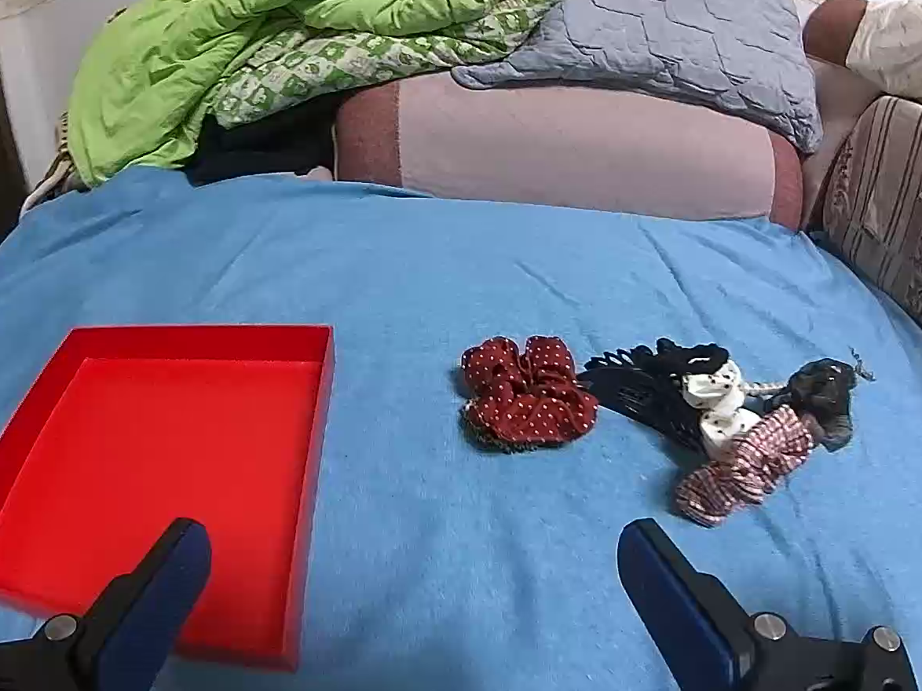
estimated depth of the dark red polka-dot scrunchie at column 530, row 401 = 11.6 in.
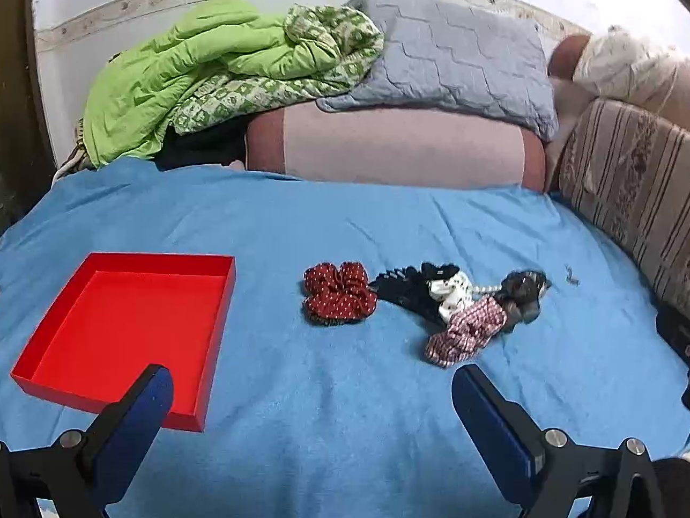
estimated depth of the blue sheet at column 332, row 458 = 9.9 in.
